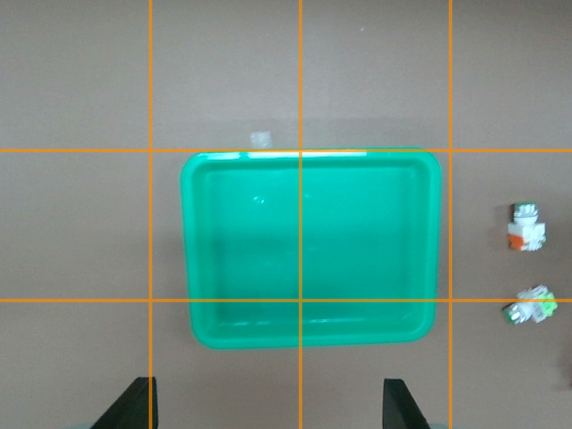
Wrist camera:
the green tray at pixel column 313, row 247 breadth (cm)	33.1
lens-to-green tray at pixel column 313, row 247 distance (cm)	52.8
